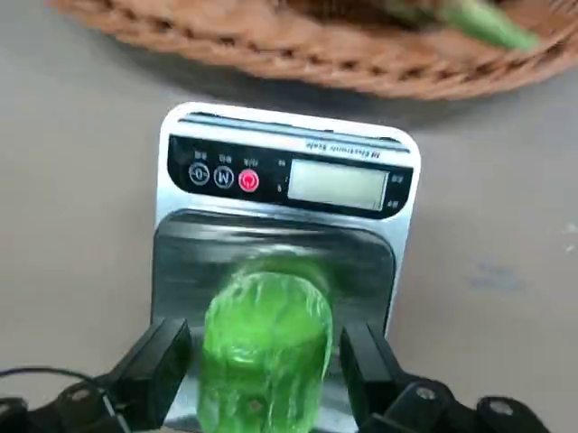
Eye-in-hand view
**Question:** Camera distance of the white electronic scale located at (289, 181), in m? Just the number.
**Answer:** 0.198

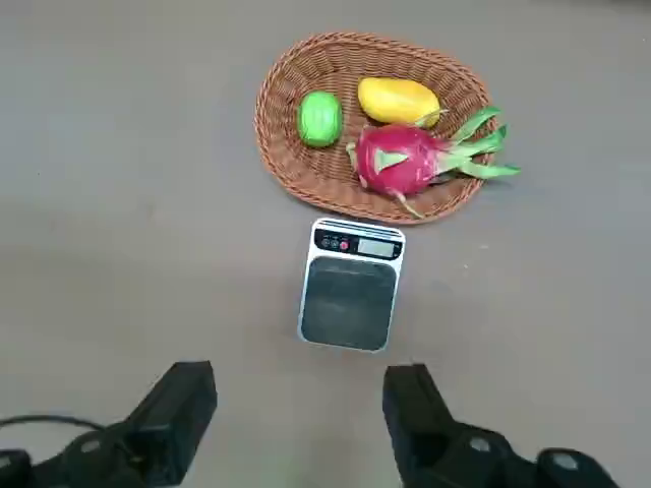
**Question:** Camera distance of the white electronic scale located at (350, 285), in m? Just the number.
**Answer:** 0.622

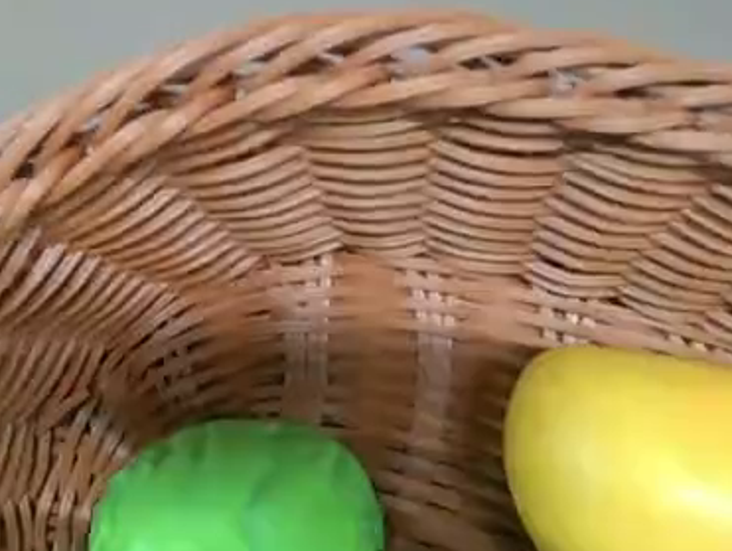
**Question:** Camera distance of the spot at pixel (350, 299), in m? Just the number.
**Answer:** 0.189

